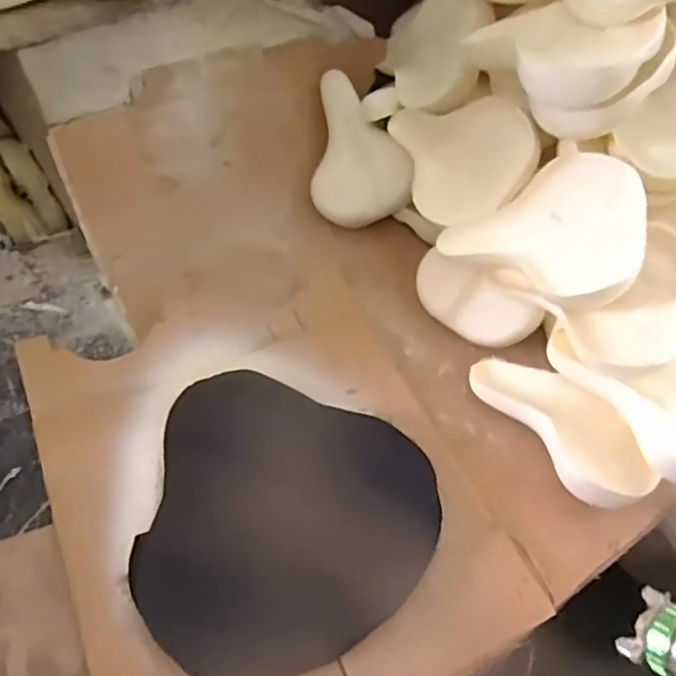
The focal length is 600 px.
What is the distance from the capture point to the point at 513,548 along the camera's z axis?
71.2 cm

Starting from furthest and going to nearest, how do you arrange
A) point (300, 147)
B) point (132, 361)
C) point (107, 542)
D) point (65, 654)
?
point (300, 147) > point (132, 361) > point (107, 542) > point (65, 654)

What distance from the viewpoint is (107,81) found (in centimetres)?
84.2

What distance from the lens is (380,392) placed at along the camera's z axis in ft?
2.763

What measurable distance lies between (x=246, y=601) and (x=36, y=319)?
530 mm

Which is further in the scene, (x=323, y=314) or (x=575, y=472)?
(x=323, y=314)

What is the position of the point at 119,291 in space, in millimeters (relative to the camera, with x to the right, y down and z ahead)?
(-339, -72, 928)

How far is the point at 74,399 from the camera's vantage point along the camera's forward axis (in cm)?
81.7

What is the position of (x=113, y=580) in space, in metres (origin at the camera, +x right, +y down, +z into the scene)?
(-0.255, 0.275, 0.680)

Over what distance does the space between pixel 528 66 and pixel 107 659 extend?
82.2cm

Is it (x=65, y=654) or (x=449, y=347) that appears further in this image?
(x=449, y=347)

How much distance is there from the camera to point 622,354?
70.8 cm

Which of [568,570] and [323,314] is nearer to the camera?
[568,570]

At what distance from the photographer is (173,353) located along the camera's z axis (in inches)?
33.88

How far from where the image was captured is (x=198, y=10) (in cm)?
88.8

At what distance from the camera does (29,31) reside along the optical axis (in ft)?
2.491

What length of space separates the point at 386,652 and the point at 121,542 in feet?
1.081

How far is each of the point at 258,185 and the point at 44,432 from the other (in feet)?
1.728

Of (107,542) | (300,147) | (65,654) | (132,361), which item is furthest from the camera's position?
(300,147)

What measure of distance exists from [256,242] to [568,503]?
620 mm

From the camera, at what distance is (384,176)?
987mm

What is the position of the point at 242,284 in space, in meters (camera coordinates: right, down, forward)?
(-0.153, -0.085, 0.958)

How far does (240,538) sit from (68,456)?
0.840 ft
